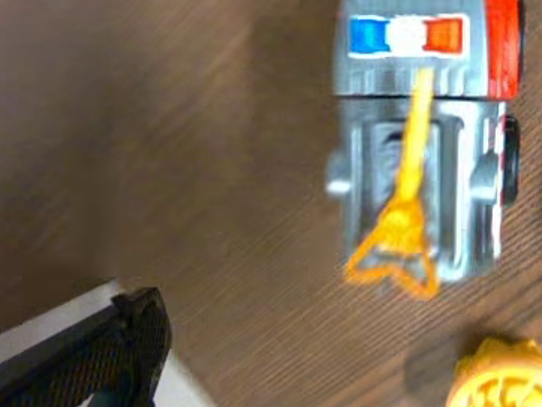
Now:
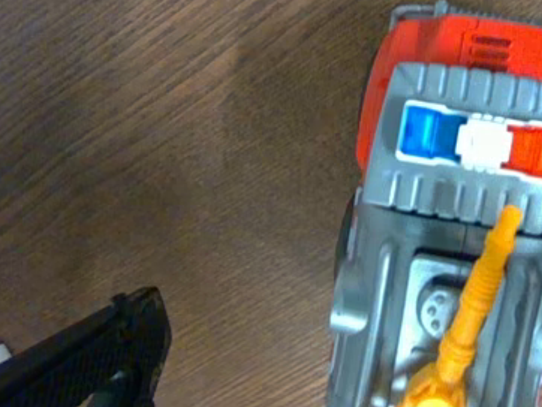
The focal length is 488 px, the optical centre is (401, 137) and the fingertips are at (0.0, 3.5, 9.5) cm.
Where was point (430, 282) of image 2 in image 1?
[386, 139]
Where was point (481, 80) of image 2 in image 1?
out of view
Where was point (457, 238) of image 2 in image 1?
[403, 108]
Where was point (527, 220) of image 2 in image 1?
[449, 87]
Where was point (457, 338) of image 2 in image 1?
[408, 170]
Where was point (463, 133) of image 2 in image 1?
[389, 30]
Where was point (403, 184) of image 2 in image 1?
[361, 77]
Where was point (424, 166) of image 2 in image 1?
[371, 60]
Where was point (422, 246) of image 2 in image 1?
[380, 118]
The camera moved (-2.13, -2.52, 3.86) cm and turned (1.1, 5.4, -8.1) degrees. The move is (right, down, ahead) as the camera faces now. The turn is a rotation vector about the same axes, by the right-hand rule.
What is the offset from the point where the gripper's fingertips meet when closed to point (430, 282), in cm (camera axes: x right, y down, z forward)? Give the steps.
Same point in image 1: (386, 139)
Lens distortion: small
Without the rotation = (386, 139) rotated by (-1.1, -5.4, 8.1) degrees = (339, 143)
Parallax in y = 143 - 282 = -139 px
Pixels from centre = 143 - 137 = 6 px
Depth = (focal length * move down - pixels from centre * move ahead) / parallax = (488 * (-2.52) - 6 * 3.86) / (-139) = (-1229.76 - 23.16) / (-139) = -1252.92 / (-139) = 9.0 cm
Right of the camera = (x - centre x) * depth / focal length = (430 - 401) * 9.0 / 488 = 0.5 cm
Down from the camera = (y - centre y) * depth / focal length = (282 - 137) * 9.0 / 488 = 2.7 cm
From the fingertips = (right, down, depth) - fingertips = (0.5, 2.7, 9.0) - (0.0, 3.5, 9.5) = (0.5, -0.8, -0.5) cm
If I closed now, would that point be between the fingertips? yes
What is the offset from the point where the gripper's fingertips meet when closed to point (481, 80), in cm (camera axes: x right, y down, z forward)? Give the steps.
Same point in image 1: out of view, so can't triangulate
Estimated depth: about 9.0 cm
Right of the camera = (x - centre x) * depth / focal length = (481 - 401) * 9.0 / 488 = 1.5 cm
Down from the camera = (y - centre y) * depth / focal length = (80 - 137) * 9.0 / 488 = -1.1 cm
From the fingertips = (right, down, depth) - fingertips = (1.5, -1.1, 9.0) - (0.0, 3.5, 9.5) = (1.5, -4.6, -0.5) cm
If I closed now, would that point be between the fingertips? no
